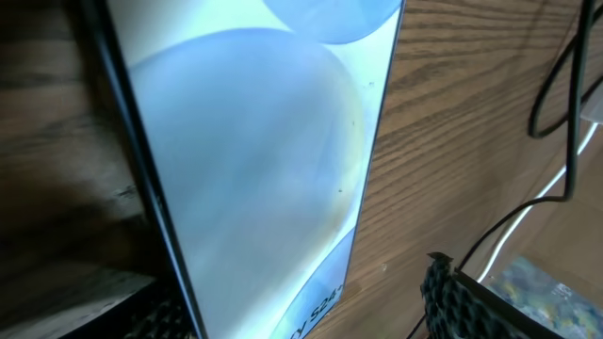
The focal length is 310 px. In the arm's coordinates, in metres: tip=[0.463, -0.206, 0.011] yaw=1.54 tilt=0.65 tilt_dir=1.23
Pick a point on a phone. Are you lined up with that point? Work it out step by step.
Phone: at (248, 78)
Going straight down, the gripper lands at: (279, 254)
Gap right in the image ≈ -0.005 m
Gap up in the image ≈ 0.061 m
Image right, in the arm's axes = (cos(yaw), sin(yaw)) = (cos(1.54), sin(1.54)) = (0.031, 1.000)
Image up, in the arm's axes = (-sin(yaw), cos(yaw)) = (-1.000, 0.031)
Move = gap right × image right + gap up × image up = -0.005 × (0.031, 1.000) + 0.061 × (-1.000, 0.031) = (-0.061, -0.003) m
Goal = tip + move = (0.463, -0.206) + (-0.061, -0.003) = (0.402, -0.209) m
Distance to move = √((-0.061)² + (-0.003)²) = 0.061 m
Lined up (within 0.02 m)? 0.061 ≥ 0.02, so no
